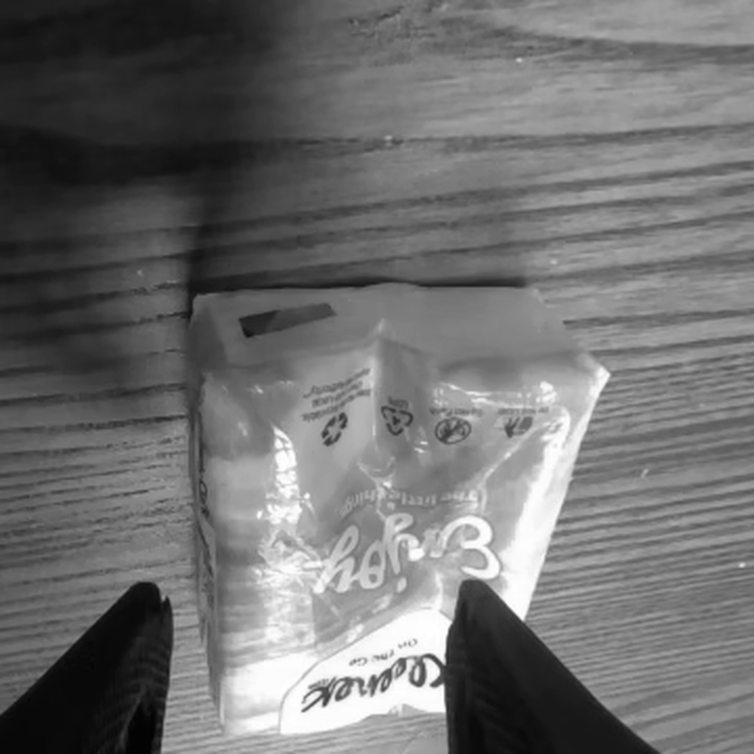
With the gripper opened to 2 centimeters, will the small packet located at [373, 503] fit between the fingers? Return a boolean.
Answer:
False
